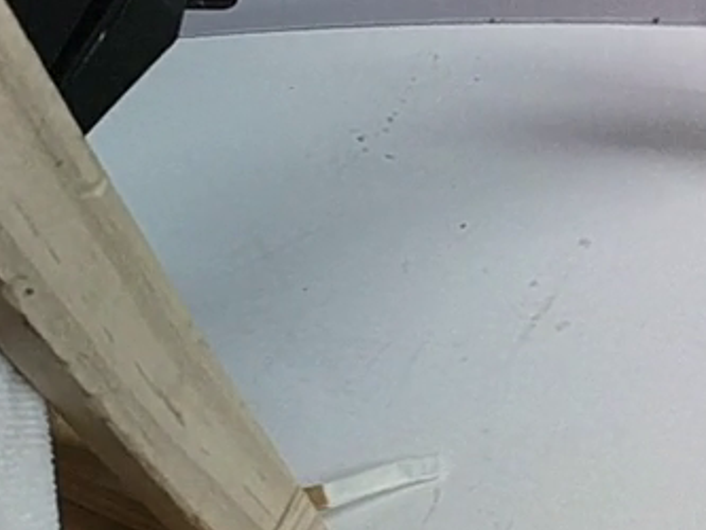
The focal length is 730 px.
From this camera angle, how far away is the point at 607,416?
28.3 centimetres

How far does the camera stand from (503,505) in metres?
0.268

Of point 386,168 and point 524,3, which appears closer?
point 386,168

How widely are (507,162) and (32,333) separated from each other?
0.360 m

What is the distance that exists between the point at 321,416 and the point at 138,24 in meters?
0.234

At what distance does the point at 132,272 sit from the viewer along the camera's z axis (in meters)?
0.104

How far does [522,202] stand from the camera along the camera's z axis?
1.272ft

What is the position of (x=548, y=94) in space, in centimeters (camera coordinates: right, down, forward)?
(12.9, -10.7, 45.3)

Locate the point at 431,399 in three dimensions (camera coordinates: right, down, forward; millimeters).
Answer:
(35, 58, 314)

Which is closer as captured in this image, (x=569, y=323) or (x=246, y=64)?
(x=569, y=323)

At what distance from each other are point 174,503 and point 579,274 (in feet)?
0.866

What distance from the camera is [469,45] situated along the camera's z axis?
1.727 feet

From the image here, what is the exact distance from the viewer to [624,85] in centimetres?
43.7

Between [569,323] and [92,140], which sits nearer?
[569,323]

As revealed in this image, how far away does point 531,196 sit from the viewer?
1.277ft

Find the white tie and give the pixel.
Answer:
(11,484)

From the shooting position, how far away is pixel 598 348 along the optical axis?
308 millimetres

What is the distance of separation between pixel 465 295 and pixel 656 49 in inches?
9.64
